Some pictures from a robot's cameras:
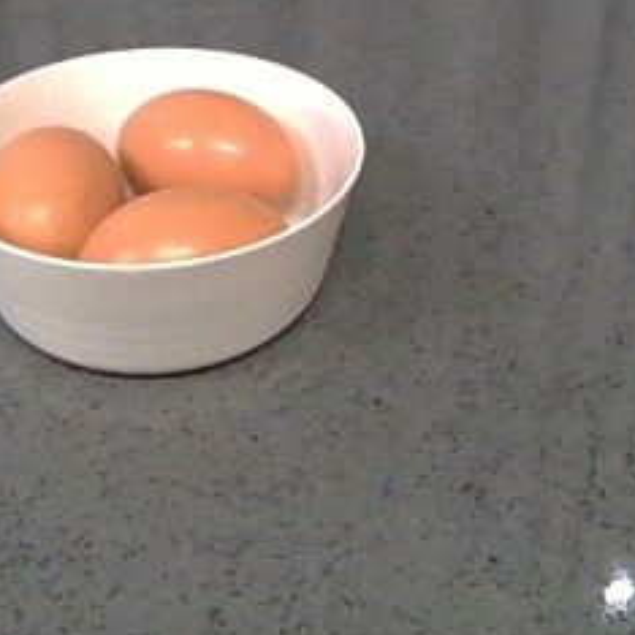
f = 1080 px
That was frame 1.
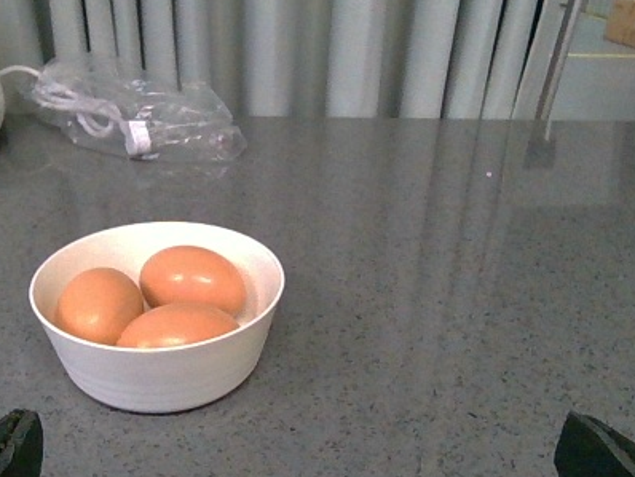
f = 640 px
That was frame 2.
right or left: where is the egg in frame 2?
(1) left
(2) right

(1) left

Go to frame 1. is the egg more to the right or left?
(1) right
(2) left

(2) left

